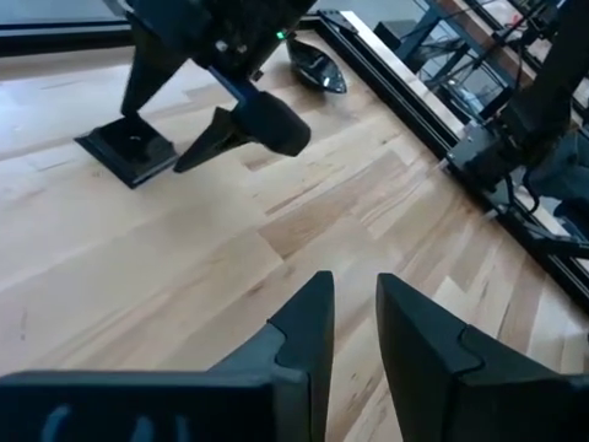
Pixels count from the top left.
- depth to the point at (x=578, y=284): 574 mm.
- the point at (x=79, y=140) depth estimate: 333 mm.
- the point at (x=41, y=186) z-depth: 297 mm.
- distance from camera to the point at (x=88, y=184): 314 mm.
